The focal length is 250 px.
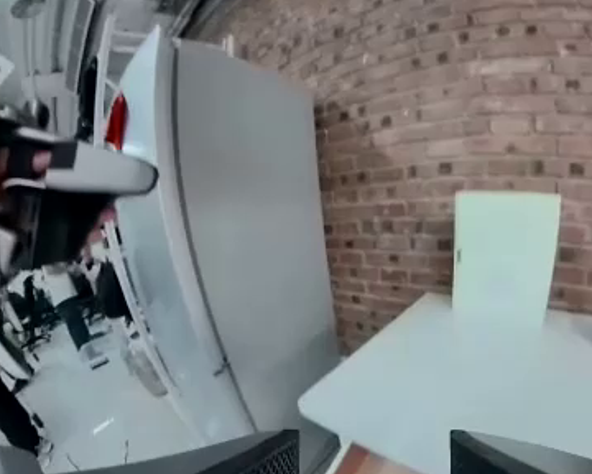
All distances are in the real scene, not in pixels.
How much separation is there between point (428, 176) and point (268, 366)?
745 mm

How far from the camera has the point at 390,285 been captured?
2.709 ft

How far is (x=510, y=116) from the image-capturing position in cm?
49.4

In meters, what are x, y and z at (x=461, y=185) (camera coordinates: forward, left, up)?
(0.613, -0.445, 0.172)

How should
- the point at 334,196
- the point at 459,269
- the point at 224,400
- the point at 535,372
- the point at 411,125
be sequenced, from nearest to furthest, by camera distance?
the point at 535,372, the point at 459,269, the point at 224,400, the point at 411,125, the point at 334,196

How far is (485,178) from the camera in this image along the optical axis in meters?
0.560

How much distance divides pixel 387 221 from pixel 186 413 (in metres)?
1.276

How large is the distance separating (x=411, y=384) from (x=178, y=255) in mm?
538

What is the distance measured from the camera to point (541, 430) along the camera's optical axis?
0.145 meters

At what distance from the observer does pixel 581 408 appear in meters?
0.138

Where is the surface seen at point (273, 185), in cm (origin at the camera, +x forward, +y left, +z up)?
(76.9, 6.6, 14.9)

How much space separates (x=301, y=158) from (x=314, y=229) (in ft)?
0.781

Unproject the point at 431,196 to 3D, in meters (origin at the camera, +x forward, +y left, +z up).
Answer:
(0.683, -0.389, 0.139)

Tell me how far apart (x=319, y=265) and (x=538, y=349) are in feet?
2.392

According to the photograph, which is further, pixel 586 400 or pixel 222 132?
pixel 222 132

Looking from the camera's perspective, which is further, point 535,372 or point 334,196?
point 334,196

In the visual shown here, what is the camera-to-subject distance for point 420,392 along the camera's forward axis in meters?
0.298

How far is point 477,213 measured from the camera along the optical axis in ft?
1.590

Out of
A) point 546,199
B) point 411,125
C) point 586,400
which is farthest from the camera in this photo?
point 411,125

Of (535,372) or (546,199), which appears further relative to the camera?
(546,199)

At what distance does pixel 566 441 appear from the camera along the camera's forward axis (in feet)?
0.363

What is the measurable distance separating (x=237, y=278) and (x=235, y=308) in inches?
3.01

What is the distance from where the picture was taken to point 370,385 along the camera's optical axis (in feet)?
1.137
